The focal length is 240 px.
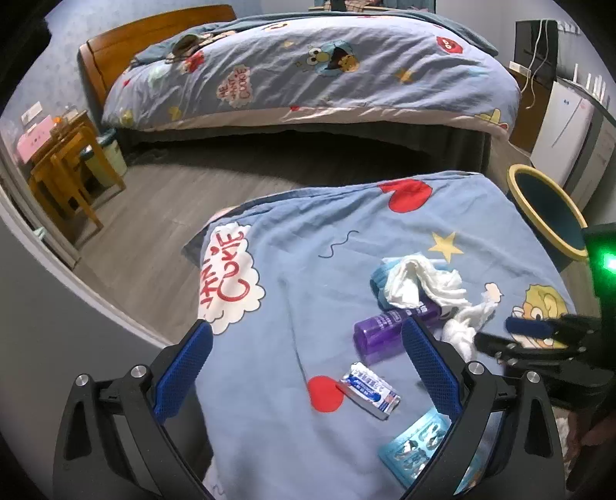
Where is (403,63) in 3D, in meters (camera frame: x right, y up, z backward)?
(0.232, 0.463, -0.400)

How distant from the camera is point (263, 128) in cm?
72.5

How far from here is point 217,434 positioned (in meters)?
0.164

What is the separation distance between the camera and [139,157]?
108.9 centimetres

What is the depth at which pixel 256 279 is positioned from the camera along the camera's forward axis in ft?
0.852

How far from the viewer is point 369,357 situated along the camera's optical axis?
20.6cm

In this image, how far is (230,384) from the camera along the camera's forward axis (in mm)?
194

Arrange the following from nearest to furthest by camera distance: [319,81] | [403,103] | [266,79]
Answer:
[403,103] < [319,81] < [266,79]

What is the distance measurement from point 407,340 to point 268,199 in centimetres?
27.2

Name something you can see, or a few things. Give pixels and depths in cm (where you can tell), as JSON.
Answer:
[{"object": "blister pack", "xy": [415, 445]}, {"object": "small blue-and-white wrapper", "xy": [369, 390], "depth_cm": 17.9}]

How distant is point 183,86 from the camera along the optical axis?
672 mm

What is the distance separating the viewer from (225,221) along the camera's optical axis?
318mm

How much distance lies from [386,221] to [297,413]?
251mm

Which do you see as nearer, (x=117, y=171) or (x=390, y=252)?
(x=390, y=252)

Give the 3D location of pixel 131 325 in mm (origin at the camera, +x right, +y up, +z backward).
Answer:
(-153, -62, -157)

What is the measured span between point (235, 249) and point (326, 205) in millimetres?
132

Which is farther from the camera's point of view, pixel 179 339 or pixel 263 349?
pixel 179 339

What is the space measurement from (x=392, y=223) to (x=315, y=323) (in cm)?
16.7
